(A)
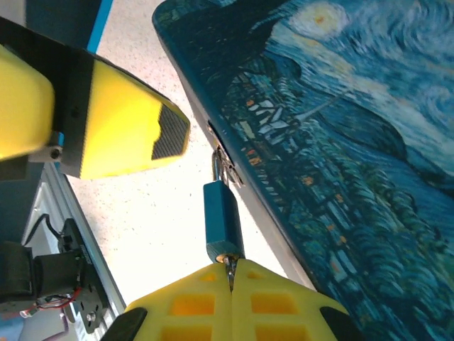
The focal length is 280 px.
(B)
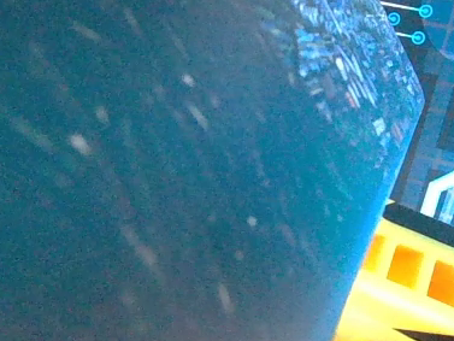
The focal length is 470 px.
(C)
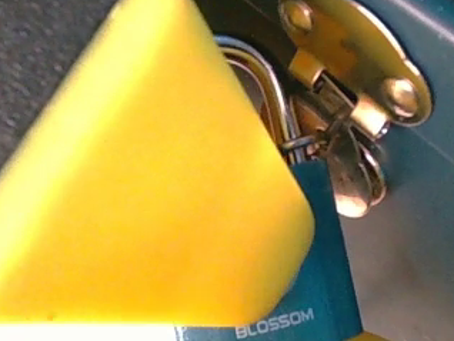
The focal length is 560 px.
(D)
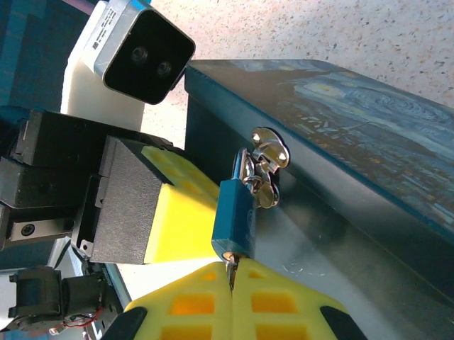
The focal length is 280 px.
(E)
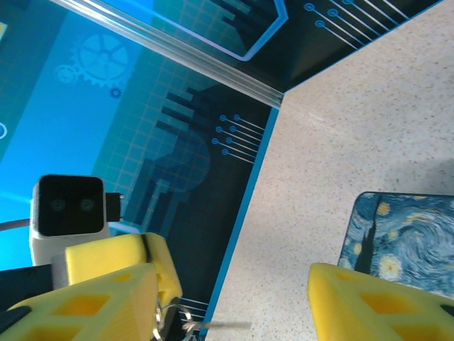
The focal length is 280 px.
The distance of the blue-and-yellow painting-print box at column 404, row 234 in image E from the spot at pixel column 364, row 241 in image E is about 42 millimetres.
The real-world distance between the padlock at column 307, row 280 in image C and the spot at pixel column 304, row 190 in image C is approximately 12 millimetres.
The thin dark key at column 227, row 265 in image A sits 87 millimetres from the camera.
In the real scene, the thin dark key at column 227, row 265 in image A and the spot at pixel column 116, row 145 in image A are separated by 76 millimetres, point to point.
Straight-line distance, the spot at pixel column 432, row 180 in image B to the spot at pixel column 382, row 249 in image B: 604 millimetres.
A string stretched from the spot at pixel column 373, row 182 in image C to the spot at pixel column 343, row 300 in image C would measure 20 millimetres.
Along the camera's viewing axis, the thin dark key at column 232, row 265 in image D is 86 millimetres out.
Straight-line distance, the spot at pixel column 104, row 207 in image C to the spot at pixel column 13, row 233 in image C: 8 millimetres.
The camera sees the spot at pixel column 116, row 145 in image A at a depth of 126 millimetres.
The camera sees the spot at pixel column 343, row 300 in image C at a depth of 75 millimetres.
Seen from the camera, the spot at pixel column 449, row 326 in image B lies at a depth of 118 millimetres.
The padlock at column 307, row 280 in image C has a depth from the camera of 74 millimetres.
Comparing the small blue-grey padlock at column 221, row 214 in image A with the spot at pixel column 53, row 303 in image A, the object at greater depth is the spot at pixel column 53, row 303 in image A.
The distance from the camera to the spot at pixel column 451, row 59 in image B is 624 millimetres.
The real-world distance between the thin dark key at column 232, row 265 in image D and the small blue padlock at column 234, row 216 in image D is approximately 16 millimetres.
